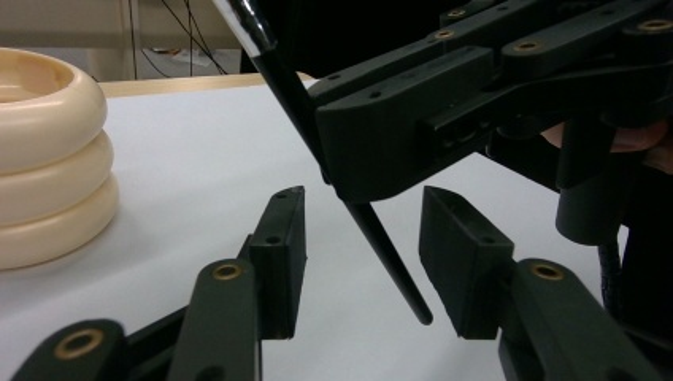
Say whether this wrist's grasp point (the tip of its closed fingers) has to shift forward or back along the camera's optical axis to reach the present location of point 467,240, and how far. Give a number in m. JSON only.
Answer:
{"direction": "back", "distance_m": 0.021}

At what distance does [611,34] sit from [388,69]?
1.61 inches

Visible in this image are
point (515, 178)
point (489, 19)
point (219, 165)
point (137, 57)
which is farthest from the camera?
point (137, 57)

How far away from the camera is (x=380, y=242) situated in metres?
0.08

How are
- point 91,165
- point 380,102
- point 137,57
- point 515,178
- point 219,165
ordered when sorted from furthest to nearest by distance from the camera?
point 137,57 > point 515,178 > point 219,165 > point 91,165 > point 380,102

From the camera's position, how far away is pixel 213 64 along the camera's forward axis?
1766 millimetres

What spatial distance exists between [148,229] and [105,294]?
0.06 meters

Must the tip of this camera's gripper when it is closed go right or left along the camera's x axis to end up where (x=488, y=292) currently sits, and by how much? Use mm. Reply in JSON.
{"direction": "right", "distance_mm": 31}

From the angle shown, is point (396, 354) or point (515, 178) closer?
point (396, 354)

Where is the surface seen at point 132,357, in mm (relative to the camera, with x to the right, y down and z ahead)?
(-44, 36, 73)

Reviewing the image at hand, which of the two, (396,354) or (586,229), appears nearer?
(586,229)

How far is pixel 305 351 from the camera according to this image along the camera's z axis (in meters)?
0.20

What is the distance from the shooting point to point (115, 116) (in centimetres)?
36.0

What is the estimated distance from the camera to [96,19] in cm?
130.1

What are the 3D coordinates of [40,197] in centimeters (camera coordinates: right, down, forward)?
(-15.5, 0.4, 17.9)

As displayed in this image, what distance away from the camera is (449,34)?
0.266 ft

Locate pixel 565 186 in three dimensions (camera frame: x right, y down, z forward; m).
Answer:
(0.057, -0.001, 0.086)

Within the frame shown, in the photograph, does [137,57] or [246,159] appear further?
[137,57]

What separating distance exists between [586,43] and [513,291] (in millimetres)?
55

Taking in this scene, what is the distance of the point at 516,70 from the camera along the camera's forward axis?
0.06 m

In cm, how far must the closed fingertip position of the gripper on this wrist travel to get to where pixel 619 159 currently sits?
9.0

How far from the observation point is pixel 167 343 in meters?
0.08

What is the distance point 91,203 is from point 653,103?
25.6 centimetres

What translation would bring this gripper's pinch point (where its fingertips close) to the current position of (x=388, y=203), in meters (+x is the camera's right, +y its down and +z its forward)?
(0.043, 0.006, 0.237)

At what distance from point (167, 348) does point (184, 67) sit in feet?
7.75

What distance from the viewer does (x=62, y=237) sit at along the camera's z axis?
0.655 feet

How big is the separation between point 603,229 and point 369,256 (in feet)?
0.54
